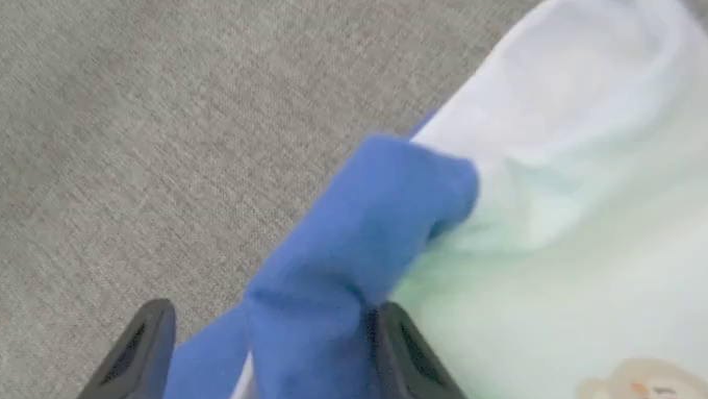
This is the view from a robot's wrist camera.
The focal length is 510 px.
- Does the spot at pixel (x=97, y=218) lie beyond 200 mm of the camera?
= No.
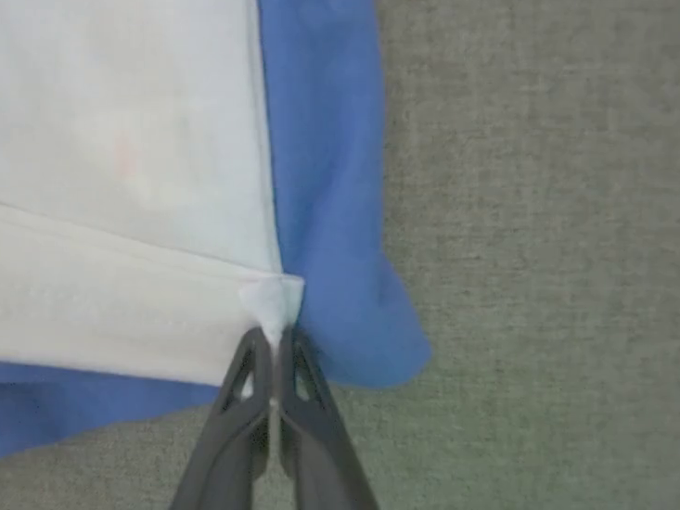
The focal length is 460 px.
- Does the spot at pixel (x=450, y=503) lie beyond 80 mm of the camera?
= Yes.
